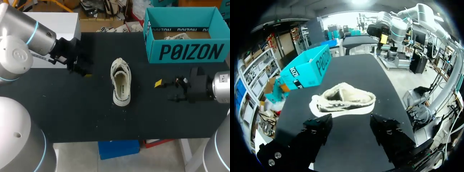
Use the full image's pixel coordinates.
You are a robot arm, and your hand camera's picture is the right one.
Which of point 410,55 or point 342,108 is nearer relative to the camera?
point 342,108

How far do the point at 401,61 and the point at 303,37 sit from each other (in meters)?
4.026

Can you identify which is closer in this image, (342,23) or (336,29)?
(336,29)

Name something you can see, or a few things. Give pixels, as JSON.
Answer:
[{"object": "shoe", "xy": [343, 101]}]

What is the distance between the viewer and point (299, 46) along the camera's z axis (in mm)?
2726

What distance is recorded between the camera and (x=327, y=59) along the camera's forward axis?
57.1cm

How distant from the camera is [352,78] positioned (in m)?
0.442

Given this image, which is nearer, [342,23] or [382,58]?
[382,58]

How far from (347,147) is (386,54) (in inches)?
111.48

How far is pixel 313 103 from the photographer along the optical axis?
0.263m

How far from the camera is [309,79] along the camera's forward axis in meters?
0.391

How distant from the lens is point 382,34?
220mm

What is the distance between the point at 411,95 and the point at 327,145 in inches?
41.22

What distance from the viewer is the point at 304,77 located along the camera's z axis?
37.5 cm

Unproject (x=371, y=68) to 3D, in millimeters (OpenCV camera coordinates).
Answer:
(142, -134, 496)

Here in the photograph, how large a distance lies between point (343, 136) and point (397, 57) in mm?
2024

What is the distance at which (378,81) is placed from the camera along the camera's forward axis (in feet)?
1.299

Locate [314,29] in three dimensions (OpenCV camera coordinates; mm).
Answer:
(-770, -1249, 1130)
